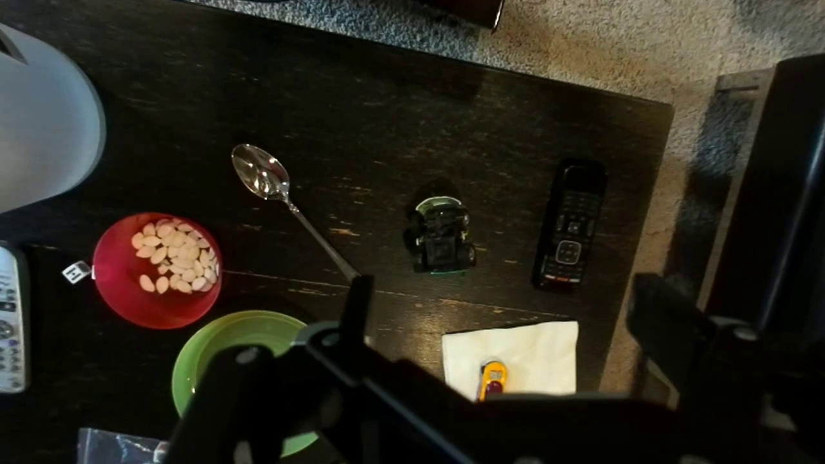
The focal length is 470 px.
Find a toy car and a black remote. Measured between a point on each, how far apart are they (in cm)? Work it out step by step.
Toy car: pixel (442, 250), depth ≈ 48.7 cm
Black remote: pixel (580, 181), depth ≈ 51.0 cm
Difference in the image plane ≈ 16.7 cm
Depth difference = 51.0 − 48.7 = 2.3 cm
Straight-line distance = √(difference in the image plane² + depth difference²) = √(16.7² + 2.3²) = 16.9 cm
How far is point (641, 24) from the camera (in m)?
0.897
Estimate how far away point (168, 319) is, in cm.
50.8
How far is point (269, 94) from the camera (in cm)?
48.1
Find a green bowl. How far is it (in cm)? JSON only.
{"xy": [247, 327], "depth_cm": 53.2}
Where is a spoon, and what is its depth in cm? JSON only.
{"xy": [262, 173], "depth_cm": 48.3}
